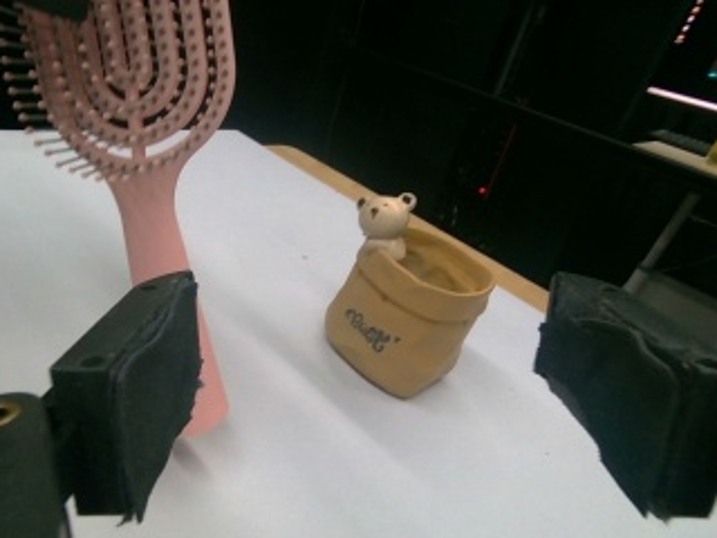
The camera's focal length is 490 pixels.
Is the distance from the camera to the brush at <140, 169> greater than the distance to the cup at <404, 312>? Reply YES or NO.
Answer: NO
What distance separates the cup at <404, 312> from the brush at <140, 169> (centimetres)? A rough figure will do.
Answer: 15cm
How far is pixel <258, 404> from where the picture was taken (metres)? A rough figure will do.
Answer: 0.25m
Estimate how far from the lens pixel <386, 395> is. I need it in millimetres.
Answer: 286mm
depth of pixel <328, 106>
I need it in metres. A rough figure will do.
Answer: 1.54m
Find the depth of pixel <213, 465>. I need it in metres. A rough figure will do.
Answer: 0.21m
